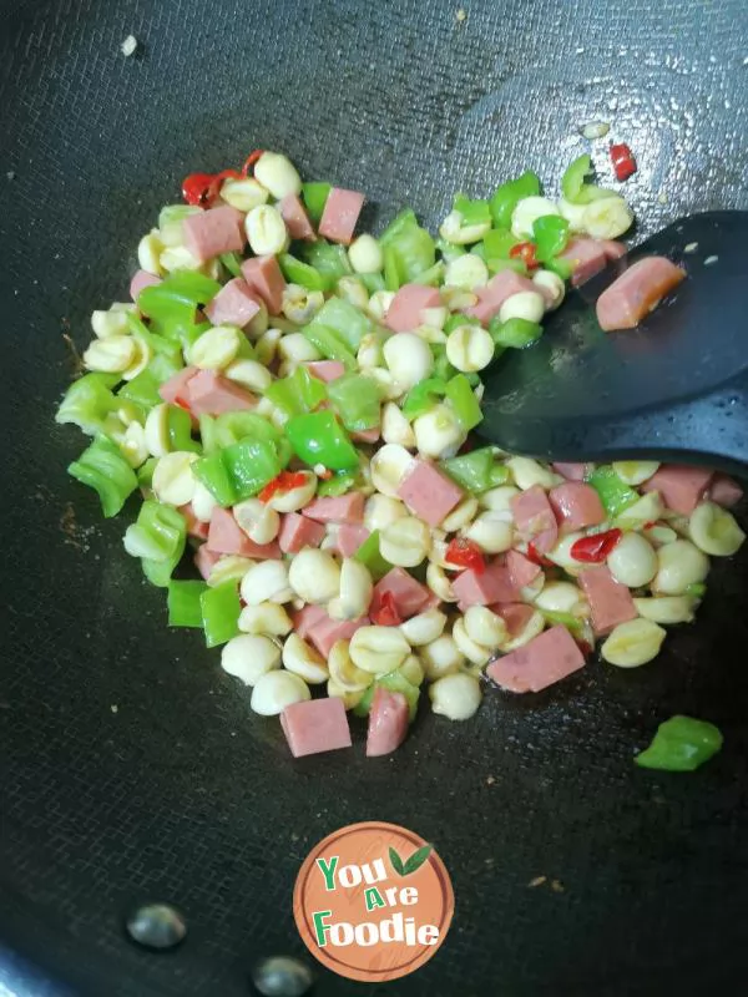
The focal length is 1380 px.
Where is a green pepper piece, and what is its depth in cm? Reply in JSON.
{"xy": [681, 745], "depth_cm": 34.9}
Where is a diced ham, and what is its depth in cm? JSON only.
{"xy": [539, 662], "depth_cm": 37.0}
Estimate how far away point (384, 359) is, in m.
0.399
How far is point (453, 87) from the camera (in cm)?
43.7
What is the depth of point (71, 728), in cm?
34.6
